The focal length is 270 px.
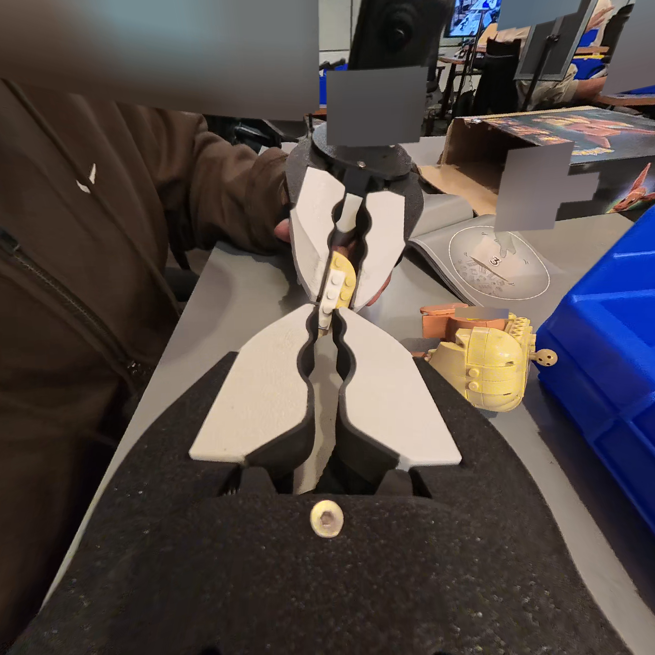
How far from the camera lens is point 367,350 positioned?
9.8 cm

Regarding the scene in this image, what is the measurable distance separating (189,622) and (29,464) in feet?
0.63

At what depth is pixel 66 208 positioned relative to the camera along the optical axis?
0.19m

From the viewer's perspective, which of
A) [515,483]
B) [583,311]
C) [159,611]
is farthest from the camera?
[583,311]

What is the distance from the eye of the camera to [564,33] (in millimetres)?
1313

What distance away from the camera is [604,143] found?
370mm

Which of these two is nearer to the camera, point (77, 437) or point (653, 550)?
point (653, 550)

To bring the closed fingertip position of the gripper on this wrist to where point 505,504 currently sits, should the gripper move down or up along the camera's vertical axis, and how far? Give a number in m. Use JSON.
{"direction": "down", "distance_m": 0.045}

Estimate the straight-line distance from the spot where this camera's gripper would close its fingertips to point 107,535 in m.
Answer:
0.11

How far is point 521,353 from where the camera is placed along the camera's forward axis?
14.7 centimetres

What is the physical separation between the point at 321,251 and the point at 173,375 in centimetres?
16.6

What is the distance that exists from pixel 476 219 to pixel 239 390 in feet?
1.21

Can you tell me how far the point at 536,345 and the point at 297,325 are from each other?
0.563 ft

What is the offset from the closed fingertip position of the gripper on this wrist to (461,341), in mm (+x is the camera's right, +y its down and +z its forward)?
(76, 17, 10)

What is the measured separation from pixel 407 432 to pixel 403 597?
33 millimetres

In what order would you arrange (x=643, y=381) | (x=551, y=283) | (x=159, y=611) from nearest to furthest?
(x=159, y=611) < (x=643, y=381) < (x=551, y=283)

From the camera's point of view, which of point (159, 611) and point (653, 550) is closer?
point (159, 611)

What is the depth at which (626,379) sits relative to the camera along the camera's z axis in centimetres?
13.4

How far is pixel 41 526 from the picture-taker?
156mm

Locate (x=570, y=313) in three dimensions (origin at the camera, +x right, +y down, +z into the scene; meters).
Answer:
(0.142, -0.008, 0.160)

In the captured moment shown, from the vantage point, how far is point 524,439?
18.2 centimetres

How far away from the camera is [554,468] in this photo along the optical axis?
0.17m

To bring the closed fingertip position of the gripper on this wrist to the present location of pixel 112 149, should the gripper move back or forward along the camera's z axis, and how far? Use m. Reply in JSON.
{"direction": "forward", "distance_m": 0.099}

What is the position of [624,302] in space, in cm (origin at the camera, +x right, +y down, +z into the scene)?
(17.5, -1.5, 16.2)

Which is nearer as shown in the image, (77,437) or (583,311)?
(583,311)

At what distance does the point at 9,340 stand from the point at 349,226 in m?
0.22

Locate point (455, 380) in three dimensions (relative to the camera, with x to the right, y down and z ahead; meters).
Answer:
(0.074, 0.030, 0.159)
